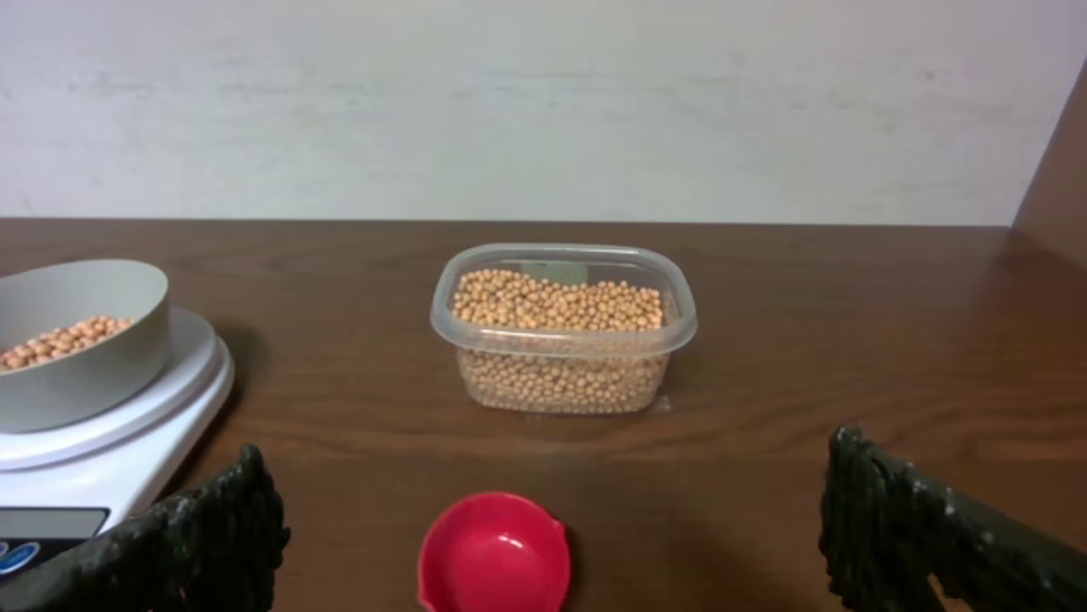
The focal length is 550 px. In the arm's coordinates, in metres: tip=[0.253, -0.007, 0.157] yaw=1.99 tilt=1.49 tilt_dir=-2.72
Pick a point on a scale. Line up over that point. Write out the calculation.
Scale: at (85, 470)
Spot straight below the gripper: below the image
Offset right in the image ≈ -0.235 m
Offset up in the image ≈ 0.136 m
Image right, in the arm's axes = (cos(yaw), sin(yaw)) = (cos(1.99), sin(1.99)) = (-0.407, 0.913)
Image up, in the arm's axes = (-sin(yaw), cos(yaw)) = (-0.913, -0.407)
Move = offset right × image right + offset up × image up = -0.235 × (-0.407, 0.913) + 0.136 × (-0.913, -0.407) = (-0.029, -0.270) m
Target = tip + move = (0.253, -0.007) + (-0.029, -0.270) = (0.224, -0.277) m
Length of the move = √((-0.029)² + (-0.270)²) = 0.272 m
Lined up before moving (within 0.02 m)? 0.272 ≥ 0.02, so no
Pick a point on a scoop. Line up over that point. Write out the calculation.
Scoop: at (496, 553)
Spot straight below the gripper: below the image
Offset right in the image ≈ -0.020 m
Offset up in the image ≈ 0.101 m
Image right, in the arm's axes = (cos(yaw), sin(yaw)) = (cos(1.99), sin(1.99)) = (-0.407, 0.913)
Image up, in the arm's axes = (-sin(yaw), cos(yaw)) = (-0.913, -0.407)
Move = offset right × image right + offset up × image up = -0.020 × (-0.407, 0.913) + 0.101 × (-0.913, -0.407) = (-0.084, -0.059) m
Target = tip + move = (0.253, -0.007) + (-0.084, -0.059) = (0.169, -0.066) m
Length of the move = √((-0.084)² + (-0.059)²) = 0.103 m
Lined up before moving (within 0.02 m)? 0.103 ≥ 0.02, so no
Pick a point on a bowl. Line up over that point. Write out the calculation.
Bowl: at (58, 391)
Spot straight below the gripper: below the image
Offset right in the image ≈ -0.237 m
Offset up in the image ≈ 0.145 m
Image right, in the arm's axes = (cos(yaw), sin(yaw)) = (cos(1.99), sin(1.99)) = (-0.407, 0.913)
Image up, in the arm's axes = (-sin(yaw), cos(yaw)) = (-0.913, -0.407)
Move = offset right × image right + offset up × image up = -0.237 × (-0.407, 0.913) + 0.145 × (-0.913, -0.407) = (-0.036, -0.275) m
Target = tip + move = (0.253, -0.007) + (-0.036, -0.275) = (0.217, -0.282) m
Length of the move = √((-0.036)² + (-0.275)²) = 0.277 m
Lined up before moving (within 0.02 m)? 0.277 ≥ 0.02, so no
